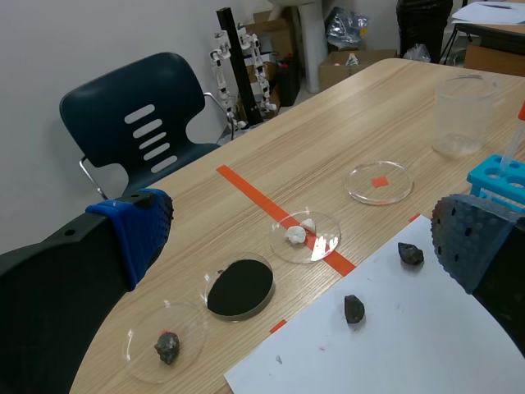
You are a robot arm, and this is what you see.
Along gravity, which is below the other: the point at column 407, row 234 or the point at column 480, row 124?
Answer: The point at column 407, row 234
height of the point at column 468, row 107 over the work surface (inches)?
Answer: 3in
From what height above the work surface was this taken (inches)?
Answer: 12in
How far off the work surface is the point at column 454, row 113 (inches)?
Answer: 3in
